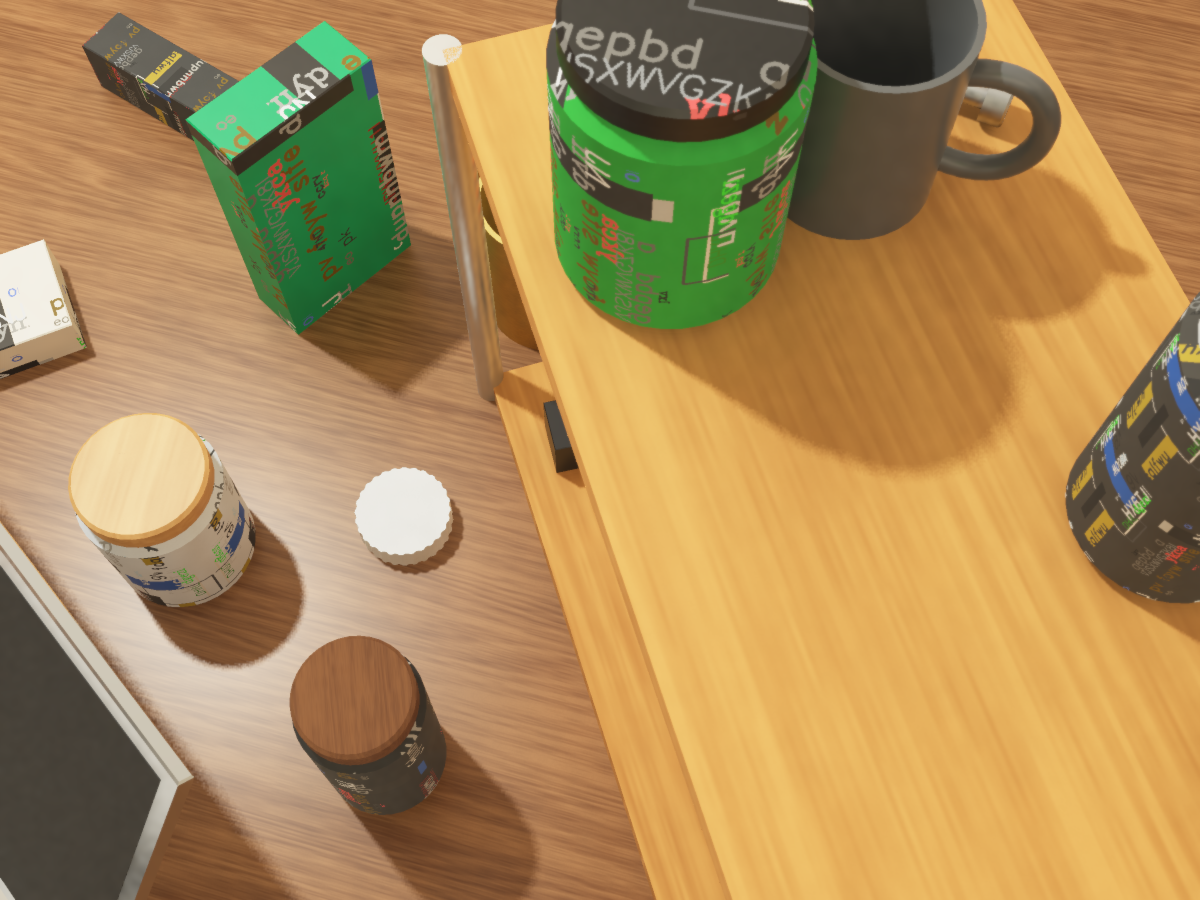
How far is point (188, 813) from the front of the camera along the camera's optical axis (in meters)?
0.741

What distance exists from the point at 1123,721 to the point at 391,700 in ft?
1.081

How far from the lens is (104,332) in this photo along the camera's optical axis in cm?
87.2

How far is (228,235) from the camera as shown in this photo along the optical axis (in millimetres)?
904

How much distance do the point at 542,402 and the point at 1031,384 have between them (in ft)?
1.227

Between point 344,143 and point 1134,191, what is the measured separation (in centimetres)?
52.2

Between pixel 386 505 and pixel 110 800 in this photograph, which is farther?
pixel 386 505

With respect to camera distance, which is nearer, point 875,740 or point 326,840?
point 875,740

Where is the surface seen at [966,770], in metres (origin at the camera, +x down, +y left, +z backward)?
(0.105, -0.120, -0.450)

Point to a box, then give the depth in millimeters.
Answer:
(305,175), 766 millimeters

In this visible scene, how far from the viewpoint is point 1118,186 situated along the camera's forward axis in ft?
1.812

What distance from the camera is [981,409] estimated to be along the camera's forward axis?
1.667ft

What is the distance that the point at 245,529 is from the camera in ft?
2.563

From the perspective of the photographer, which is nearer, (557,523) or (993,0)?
(993,0)

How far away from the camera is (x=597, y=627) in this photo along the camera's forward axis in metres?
0.770

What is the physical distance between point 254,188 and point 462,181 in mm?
151

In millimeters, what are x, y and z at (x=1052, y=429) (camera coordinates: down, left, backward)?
(-8, -166, -505)

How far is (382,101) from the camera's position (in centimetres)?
95.3
